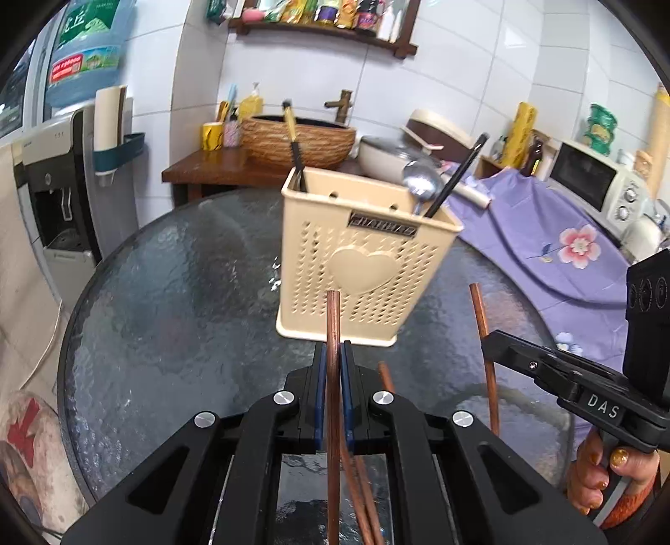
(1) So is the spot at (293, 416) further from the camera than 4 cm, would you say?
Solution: yep
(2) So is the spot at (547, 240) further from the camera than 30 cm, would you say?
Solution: yep
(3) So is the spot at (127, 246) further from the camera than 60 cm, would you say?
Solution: nope
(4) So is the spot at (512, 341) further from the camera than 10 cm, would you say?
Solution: yep
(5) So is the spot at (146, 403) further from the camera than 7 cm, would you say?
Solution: yep
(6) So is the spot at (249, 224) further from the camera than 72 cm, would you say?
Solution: nope
